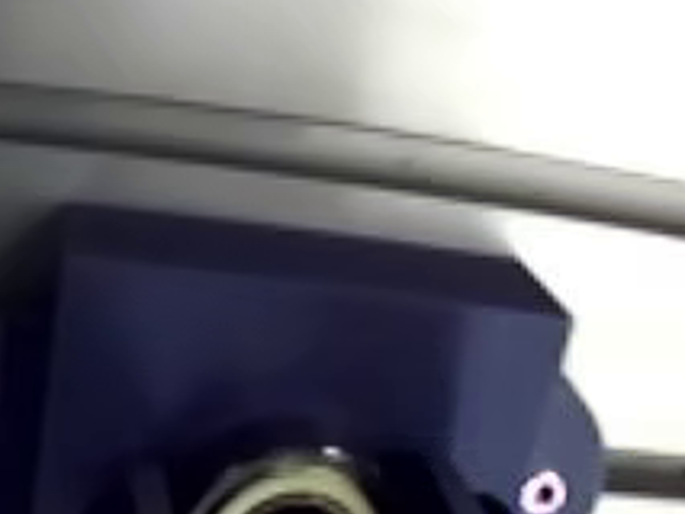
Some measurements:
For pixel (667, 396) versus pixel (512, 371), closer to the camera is pixel (512, 371).
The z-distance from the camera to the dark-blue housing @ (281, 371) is 0.174 meters.
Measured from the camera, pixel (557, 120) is 0.196 meters away.
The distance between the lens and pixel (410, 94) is 0.190 meters.
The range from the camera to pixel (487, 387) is 0.182 meters.
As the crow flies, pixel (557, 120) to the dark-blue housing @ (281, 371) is 0.062 meters.
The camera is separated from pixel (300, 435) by 0.176 meters.
